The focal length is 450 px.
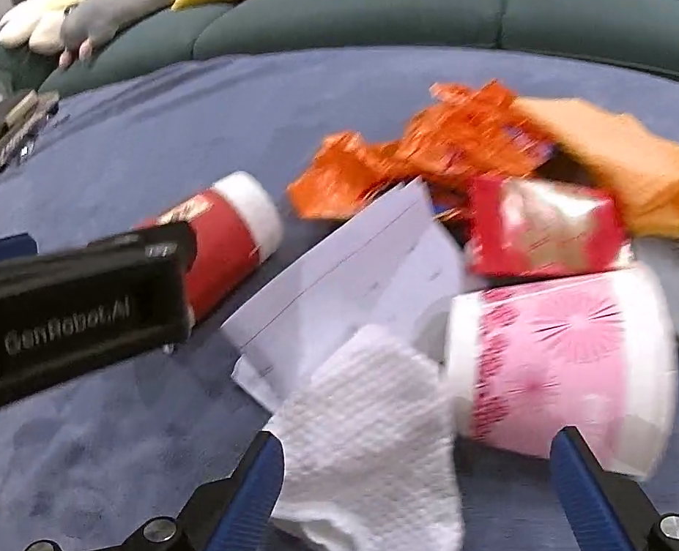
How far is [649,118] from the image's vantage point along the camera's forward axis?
0.318 m

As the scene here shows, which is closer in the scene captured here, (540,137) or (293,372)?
(293,372)

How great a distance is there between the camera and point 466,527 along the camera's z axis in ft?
0.483

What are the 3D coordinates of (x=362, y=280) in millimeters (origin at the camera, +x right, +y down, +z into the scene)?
(10, 2, 190)

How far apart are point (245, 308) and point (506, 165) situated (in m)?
0.157

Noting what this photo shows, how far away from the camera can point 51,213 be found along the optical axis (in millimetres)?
386

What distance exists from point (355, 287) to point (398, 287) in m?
0.023

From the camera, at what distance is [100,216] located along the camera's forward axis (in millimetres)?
351

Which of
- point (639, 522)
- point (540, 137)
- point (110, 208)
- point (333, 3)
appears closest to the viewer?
point (639, 522)

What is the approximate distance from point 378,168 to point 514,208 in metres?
0.092

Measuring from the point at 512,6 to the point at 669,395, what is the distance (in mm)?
918

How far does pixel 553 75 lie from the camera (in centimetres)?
38.5

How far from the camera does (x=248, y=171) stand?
0.340 metres

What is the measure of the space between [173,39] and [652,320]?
1215 mm

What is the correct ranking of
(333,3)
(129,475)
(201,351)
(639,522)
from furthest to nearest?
1. (333,3)
2. (201,351)
3. (129,475)
4. (639,522)

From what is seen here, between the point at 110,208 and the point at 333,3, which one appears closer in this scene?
the point at 110,208

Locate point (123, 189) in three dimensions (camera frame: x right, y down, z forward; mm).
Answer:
(-196, -80, 371)

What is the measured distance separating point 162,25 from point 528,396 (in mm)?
1330

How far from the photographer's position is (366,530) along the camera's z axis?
0.137 meters

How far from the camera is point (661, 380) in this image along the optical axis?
126mm

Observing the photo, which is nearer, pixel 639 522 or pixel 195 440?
pixel 639 522

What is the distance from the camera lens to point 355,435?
0.141 m

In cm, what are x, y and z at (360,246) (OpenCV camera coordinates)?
(0.9, -1.2, 19.1)
